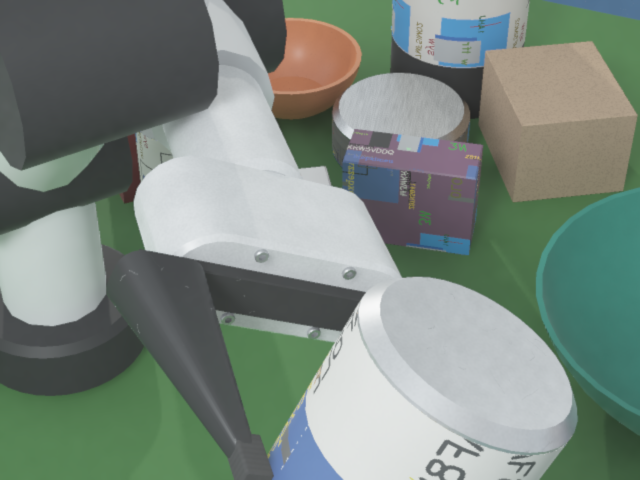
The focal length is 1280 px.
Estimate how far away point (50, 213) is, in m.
0.59
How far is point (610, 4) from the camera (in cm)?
253.4
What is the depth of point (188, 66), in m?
0.45
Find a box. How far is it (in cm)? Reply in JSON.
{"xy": [555, 121], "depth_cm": 73.6}
